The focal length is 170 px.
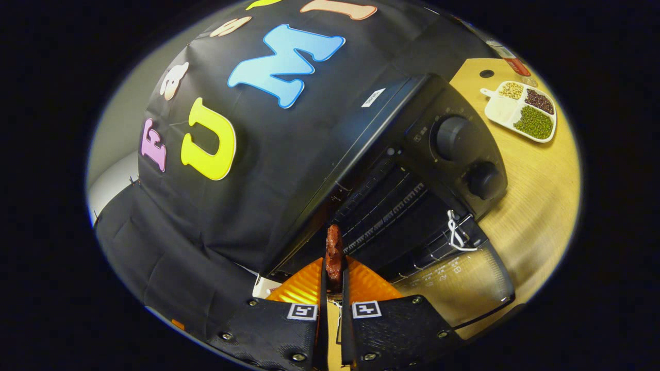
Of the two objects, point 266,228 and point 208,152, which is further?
point 266,228

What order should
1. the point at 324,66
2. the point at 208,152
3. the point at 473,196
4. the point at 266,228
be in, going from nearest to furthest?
the point at 473,196
the point at 324,66
the point at 208,152
the point at 266,228

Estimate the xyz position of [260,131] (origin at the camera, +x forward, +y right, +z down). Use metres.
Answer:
(0.455, -0.221, -0.202)

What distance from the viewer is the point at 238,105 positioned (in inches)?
15.96

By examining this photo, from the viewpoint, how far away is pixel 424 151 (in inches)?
3.86

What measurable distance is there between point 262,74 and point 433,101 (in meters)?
0.512

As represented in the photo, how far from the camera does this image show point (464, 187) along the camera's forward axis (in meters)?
0.112

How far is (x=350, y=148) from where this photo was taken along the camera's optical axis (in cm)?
11.8

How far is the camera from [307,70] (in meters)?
0.363

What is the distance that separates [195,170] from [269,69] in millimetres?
542

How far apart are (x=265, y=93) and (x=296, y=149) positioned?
0.230 metres

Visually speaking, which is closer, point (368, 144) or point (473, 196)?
point (368, 144)

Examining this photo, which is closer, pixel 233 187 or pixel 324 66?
pixel 324 66

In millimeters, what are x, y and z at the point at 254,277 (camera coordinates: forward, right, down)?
(766, -446, 587)

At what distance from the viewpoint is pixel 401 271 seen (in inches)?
6.87

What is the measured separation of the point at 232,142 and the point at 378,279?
576 millimetres

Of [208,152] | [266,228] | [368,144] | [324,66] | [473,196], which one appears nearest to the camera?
[368,144]

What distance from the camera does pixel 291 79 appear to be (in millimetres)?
378

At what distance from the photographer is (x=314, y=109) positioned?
16.52 inches

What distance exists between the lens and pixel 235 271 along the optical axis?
0.751 metres

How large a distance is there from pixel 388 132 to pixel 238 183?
60.7 cm

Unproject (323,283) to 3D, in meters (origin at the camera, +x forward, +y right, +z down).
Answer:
(0.090, -0.005, 0.068)

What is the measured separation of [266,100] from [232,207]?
0.501 meters
